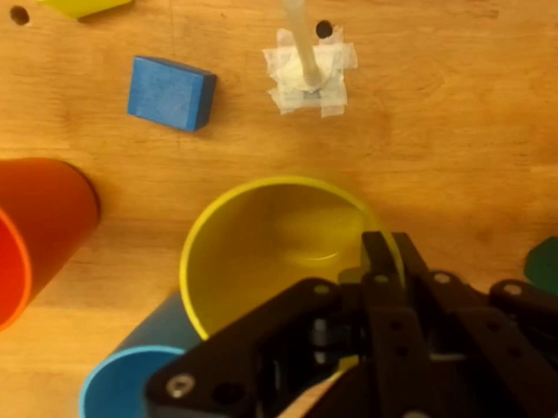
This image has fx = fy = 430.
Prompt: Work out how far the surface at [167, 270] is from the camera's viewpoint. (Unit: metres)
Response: 0.277 metres

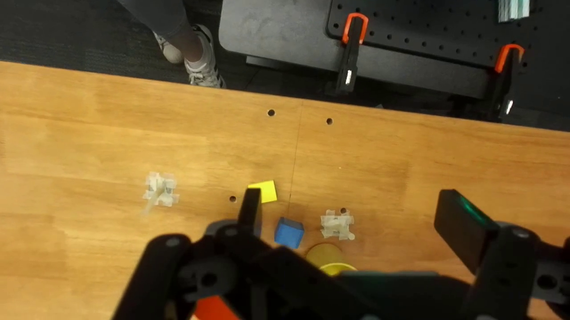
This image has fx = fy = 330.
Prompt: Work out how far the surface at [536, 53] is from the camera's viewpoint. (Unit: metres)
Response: 0.495 metres

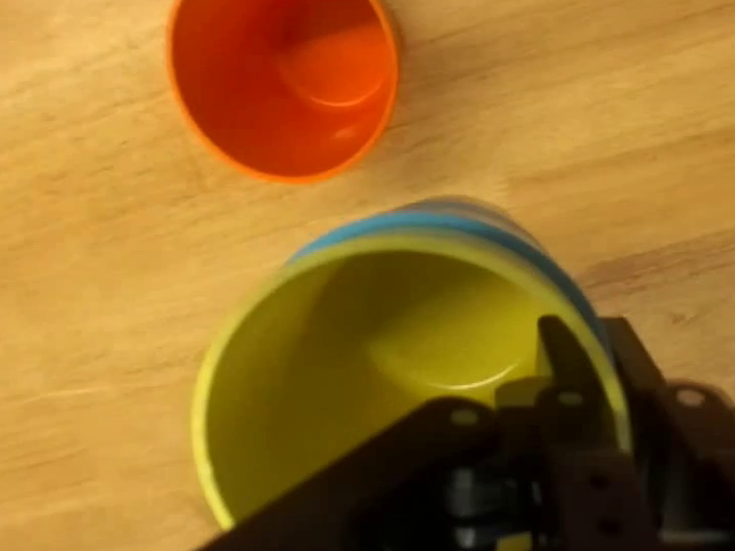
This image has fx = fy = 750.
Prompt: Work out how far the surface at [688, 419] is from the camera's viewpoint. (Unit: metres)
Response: 0.116 metres

